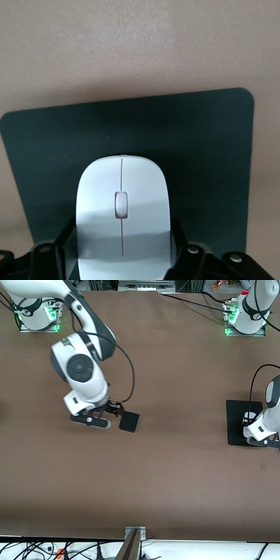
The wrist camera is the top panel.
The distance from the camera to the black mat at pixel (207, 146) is 149mm.
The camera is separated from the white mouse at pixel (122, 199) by 136mm.
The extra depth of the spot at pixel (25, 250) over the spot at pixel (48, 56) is 40mm.
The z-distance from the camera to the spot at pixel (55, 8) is 126mm.
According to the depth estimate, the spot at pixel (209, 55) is 135mm from the camera.
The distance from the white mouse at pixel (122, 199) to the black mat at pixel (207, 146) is 65mm.
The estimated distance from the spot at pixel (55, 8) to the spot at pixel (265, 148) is 157mm.
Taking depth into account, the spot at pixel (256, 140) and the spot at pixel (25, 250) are 189mm apart.
